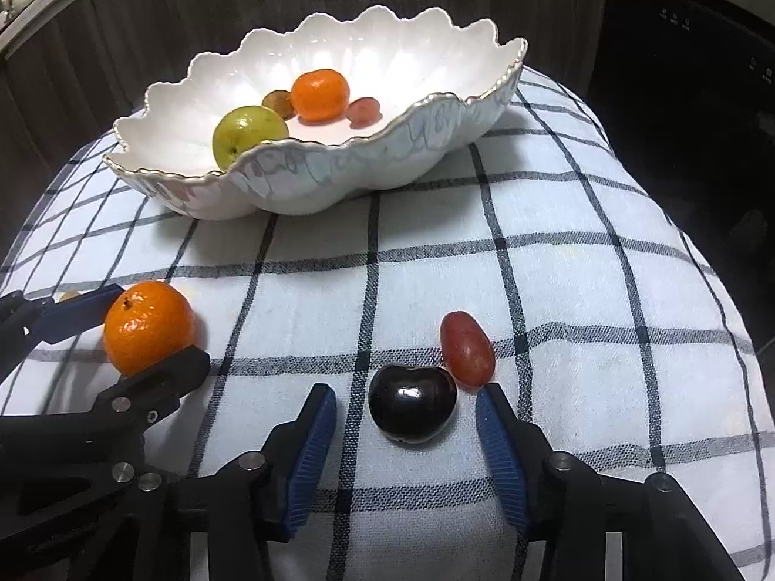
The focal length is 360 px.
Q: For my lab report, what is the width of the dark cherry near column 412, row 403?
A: 27 mm.
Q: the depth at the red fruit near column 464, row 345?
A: 125 mm.
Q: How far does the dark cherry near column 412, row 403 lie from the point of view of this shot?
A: 107 mm.
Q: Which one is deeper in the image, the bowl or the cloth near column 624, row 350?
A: The bowl.
